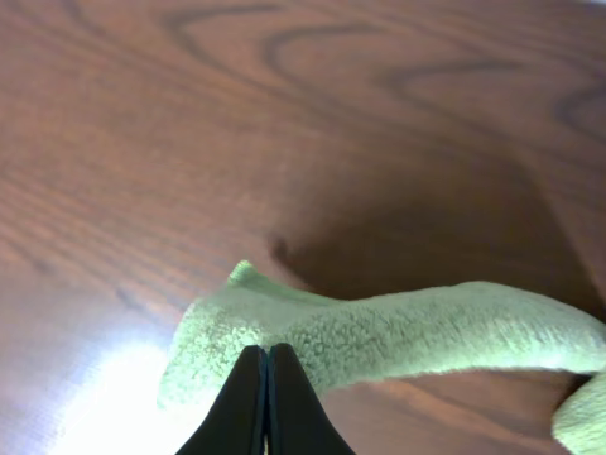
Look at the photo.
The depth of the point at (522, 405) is 12.3 inches.
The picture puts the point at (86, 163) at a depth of 13.6 inches.
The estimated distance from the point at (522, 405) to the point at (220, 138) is 12.2 inches.
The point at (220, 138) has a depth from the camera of 13.5 inches.
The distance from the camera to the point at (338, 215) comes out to 13.1 inches.
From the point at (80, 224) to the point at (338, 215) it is 8.8 inches.
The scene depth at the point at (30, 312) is 13.1 inches.
